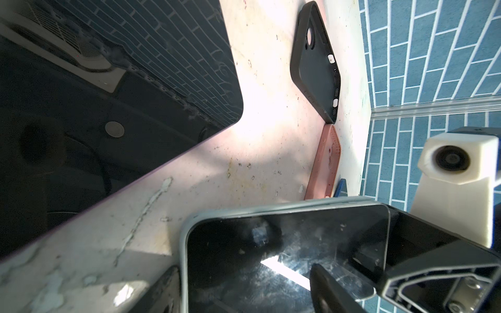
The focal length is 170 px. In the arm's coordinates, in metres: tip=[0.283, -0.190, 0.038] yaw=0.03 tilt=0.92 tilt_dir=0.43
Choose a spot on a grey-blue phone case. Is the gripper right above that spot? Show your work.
Grey-blue phone case: at (185, 257)
Spot straight below the gripper: (238, 270)
Error right in the picture ≈ -0.022 m
Error up in the picture ≈ 0.012 m
Picture right, in the arm's axes = (cos(yaw), sin(yaw)) = (cos(0.03), sin(0.03)) = (1.000, 0.030)
Picture up, in the arm's axes = (-sin(yaw), cos(yaw)) = (-0.030, 1.000)
Move = error right × picture right + error up × picture up = -0.022 × (1.000, 0.030) + 0.012 × (-0.030, 1.000) = (-0.022, 0.011) m
New position = tip + move = (0.283, -0.190) + (-0.022, 0.011) = (0.261, -0.179) m
Length of the move = √((-0.022)² + 0.011²) = 0.025 m
Lined up (within 0.02 m)? 0.025 ≥ 0.02, so no
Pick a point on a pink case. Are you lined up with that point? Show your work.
Pink case: at (328, 162)
Spot straight below the gripper: (238, 270)
Error right in the picture ≈ 0.250 m
Error up in the picture ≈ 0.034 m
Picture right, in the arm's axes = (cos(yaw), sin(yaw)) = (cos(0.03), sin(0.03)) = (1.000, 0.030)
Picture up, in the arm's axes = (-sin(yaw), cos(yaw)) = (-0.030, 1.000)
Move = error right × picture right + error up × picture up = 0.250 × (1.000, 0.030) + 0.034 × (-0.030, 1.000) = (0.249, 0.042) m
New position = tip + move = (0.283, -0.190) + (0.249, 0.042) = (0.532, -0.148) m
Length of the move = √(0.249² + 0.042²) = 0.253 m
Lined up (within 0.02 m)? 0.253 ≥ 0.02, so no
